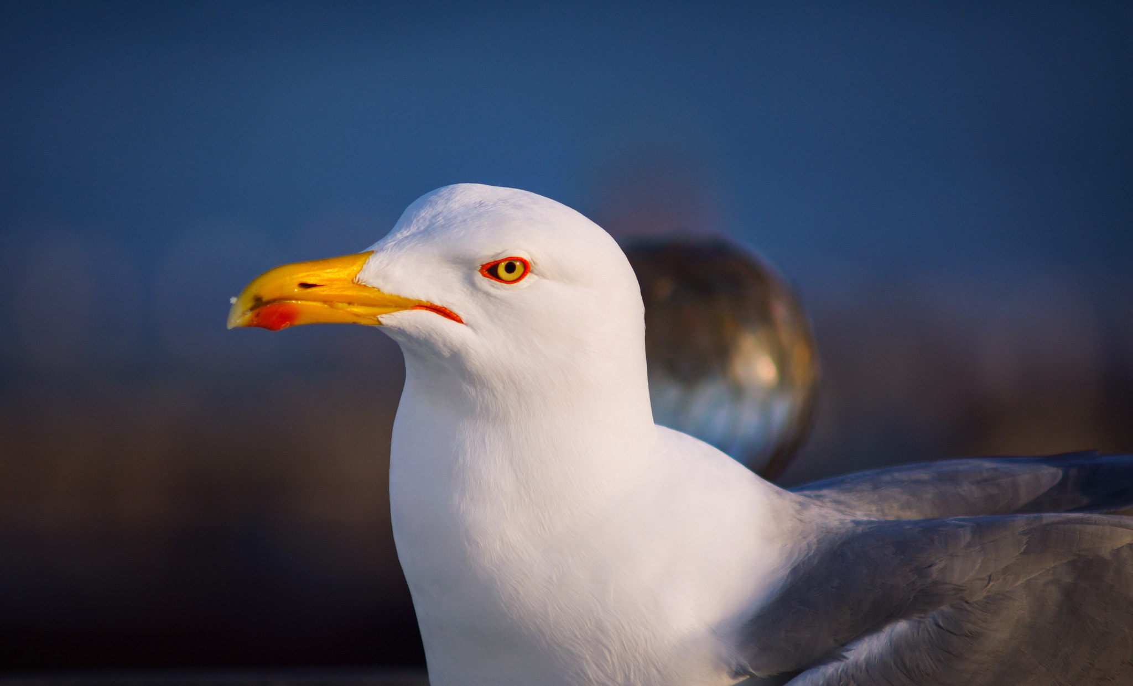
Length of the blurred metallic sphere at pixel <725, 350>? ~9.3 centimeters
Camera-to-blurred metallic sphere at pixel <725, 350> range? ~44.9 centimeters
